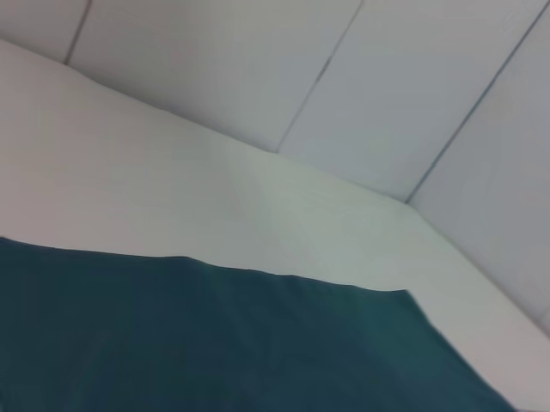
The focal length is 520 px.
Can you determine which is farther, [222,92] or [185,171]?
[222,92]

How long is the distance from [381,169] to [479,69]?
268 millimetres

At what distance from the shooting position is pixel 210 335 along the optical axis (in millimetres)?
418

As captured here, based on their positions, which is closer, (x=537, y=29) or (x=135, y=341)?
(x=135, y=341)

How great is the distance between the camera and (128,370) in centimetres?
34.3

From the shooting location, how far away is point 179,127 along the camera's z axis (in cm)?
81.9

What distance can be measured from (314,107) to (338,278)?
413mm

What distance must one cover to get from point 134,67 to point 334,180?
432mm

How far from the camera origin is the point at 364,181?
110.3cm

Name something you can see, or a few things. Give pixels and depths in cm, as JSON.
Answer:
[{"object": "shirt", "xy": [214, 344], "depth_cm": 41.1}]

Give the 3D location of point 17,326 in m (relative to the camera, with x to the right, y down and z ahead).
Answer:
(-0.156, 0.073, 0.329)

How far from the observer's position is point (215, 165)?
2.494 feet

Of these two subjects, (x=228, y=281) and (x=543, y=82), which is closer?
(x=228, y=281)

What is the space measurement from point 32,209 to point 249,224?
0.883ft

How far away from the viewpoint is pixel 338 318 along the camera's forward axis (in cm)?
55.6

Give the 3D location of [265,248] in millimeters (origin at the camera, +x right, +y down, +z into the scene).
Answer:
(-5, 46, 611)

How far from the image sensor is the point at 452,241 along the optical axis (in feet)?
3.554

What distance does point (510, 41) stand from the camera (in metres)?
1.016
